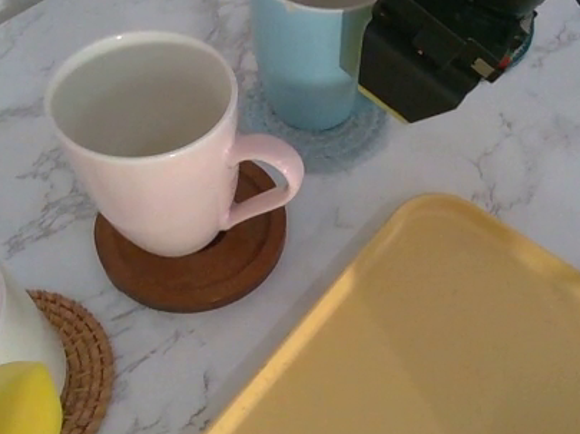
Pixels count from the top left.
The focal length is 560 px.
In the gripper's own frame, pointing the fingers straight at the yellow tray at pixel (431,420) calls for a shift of 47 millimetres right and 154 millimetres down.
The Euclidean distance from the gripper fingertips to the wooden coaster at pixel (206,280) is 225 millimetres.
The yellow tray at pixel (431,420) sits 207 millimetres from the gripper's fingertips.
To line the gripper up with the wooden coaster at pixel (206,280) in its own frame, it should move 74 millimetres left and 108 millimetres down.
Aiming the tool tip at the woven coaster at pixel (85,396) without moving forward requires 125 millimetres left and 136 millimetres down.
